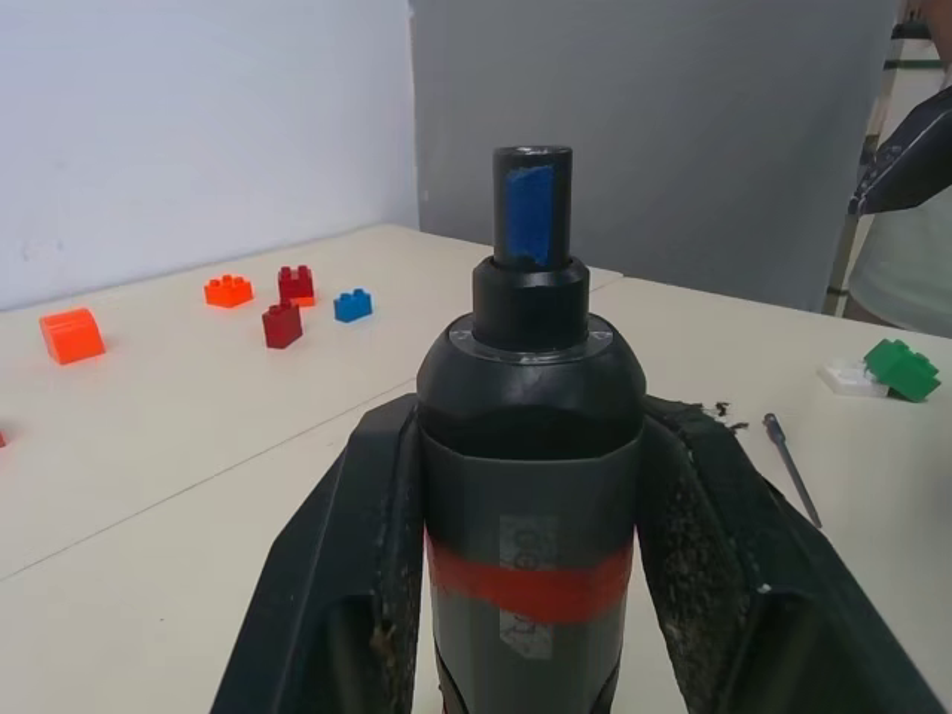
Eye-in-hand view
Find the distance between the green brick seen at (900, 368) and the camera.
Estimated at 36.9 centimeters.

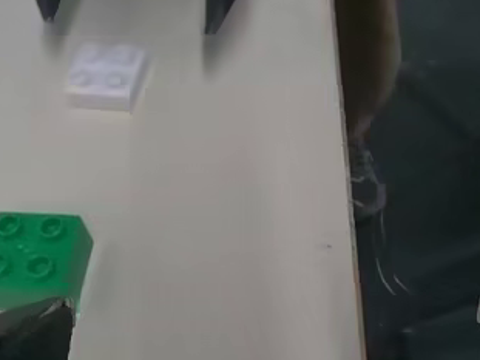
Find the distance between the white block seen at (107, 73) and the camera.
Estimated at 26.0 centimeters.

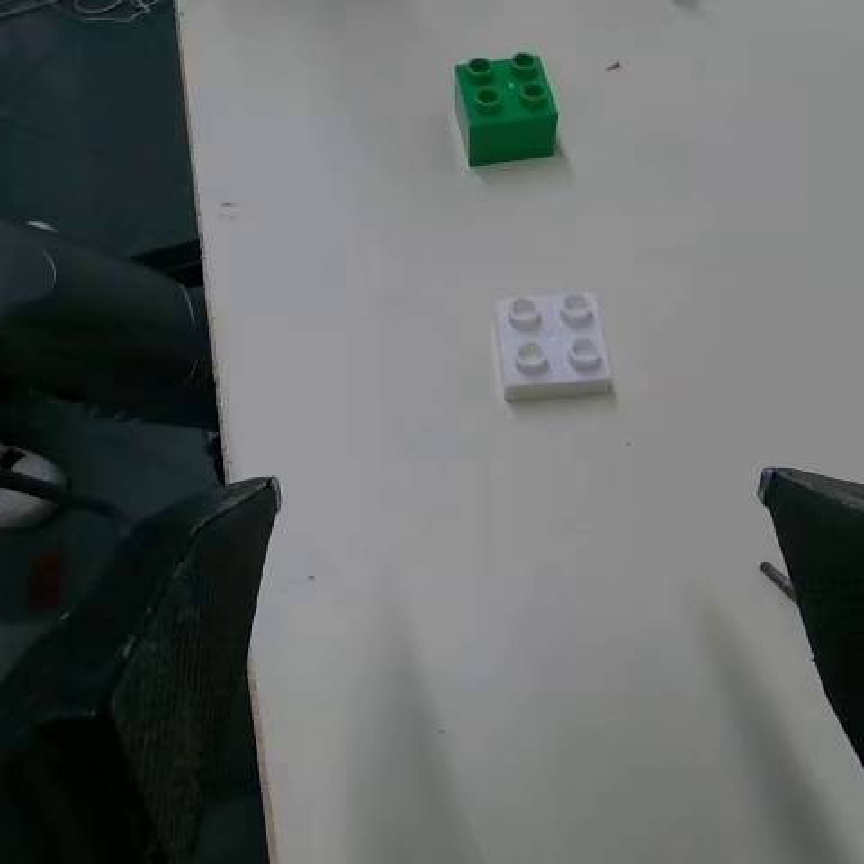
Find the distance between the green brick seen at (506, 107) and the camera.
Estimated at 24.3 centimeters.

